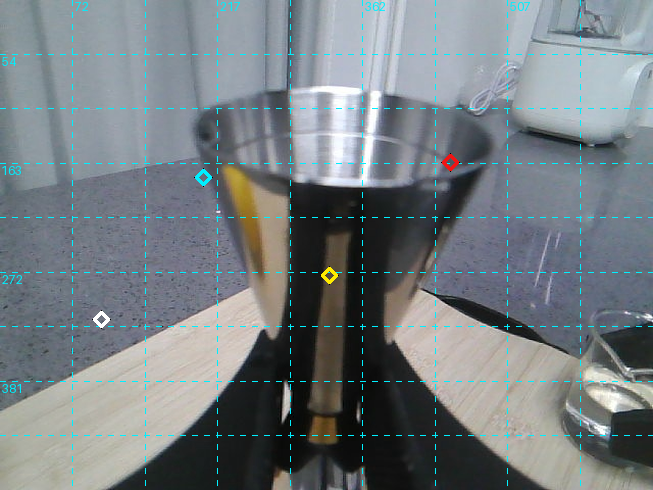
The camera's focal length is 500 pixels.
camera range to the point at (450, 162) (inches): 4
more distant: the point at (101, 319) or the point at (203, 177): point at (203, 177)
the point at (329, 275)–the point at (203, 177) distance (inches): 22
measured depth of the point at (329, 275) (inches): 3
